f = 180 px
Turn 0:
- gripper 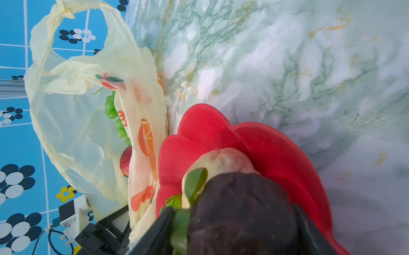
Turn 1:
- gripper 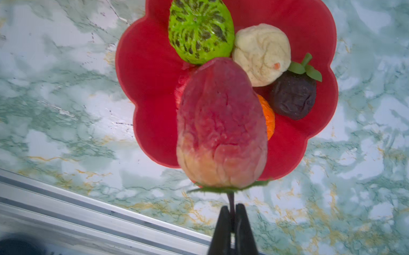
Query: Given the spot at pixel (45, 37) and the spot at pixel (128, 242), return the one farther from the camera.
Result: The spot at pixel (128, 242) is the farther one.
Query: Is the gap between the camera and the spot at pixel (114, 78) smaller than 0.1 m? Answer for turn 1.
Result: No
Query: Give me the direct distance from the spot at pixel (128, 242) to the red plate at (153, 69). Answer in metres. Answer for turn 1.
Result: 0.262 m
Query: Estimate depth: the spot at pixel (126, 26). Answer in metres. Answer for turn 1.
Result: Roughly 0.230 m from the viewpoint.
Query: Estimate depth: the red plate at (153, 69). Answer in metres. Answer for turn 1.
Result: The depth is 0.217 m.
